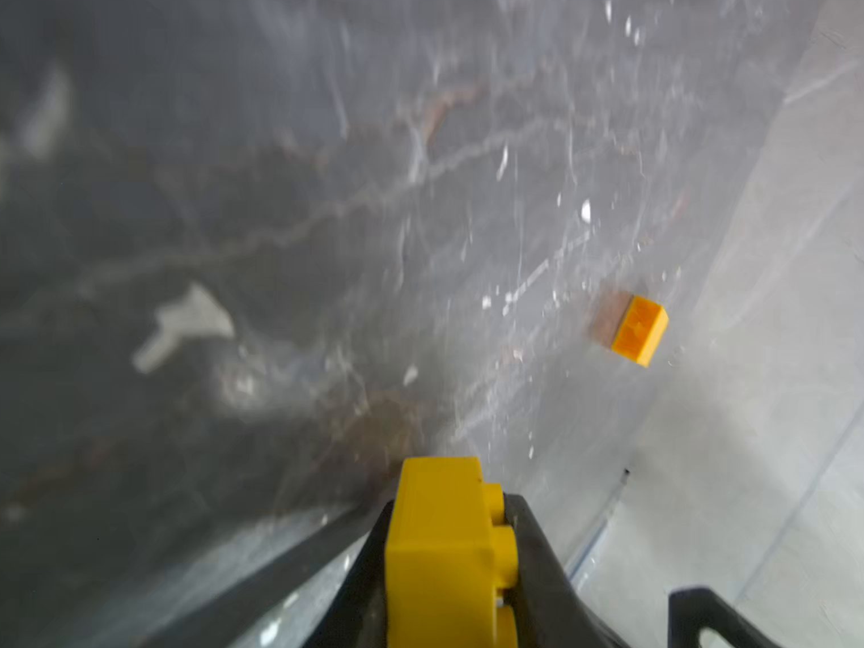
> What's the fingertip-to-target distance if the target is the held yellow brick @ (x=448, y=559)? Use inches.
1.4 inches
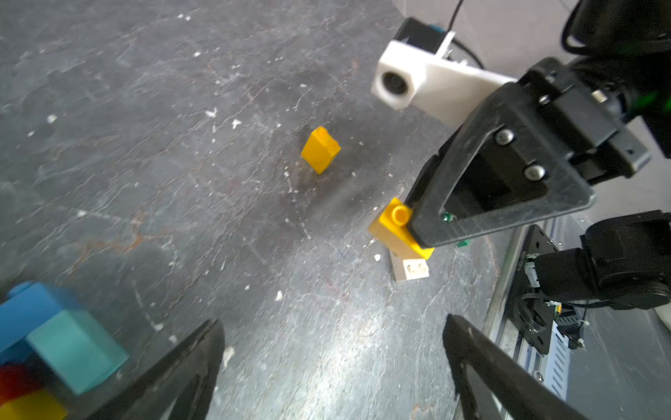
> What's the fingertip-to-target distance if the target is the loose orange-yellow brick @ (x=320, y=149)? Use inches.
6.9 inches
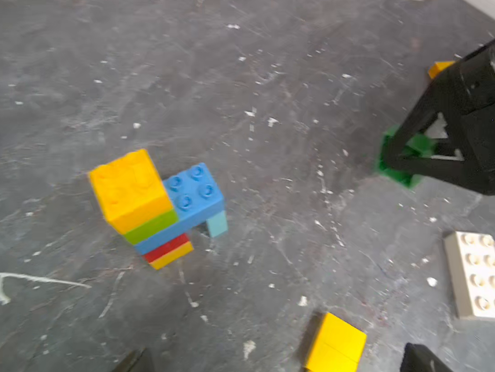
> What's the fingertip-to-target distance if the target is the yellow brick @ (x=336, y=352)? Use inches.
5.3 inches
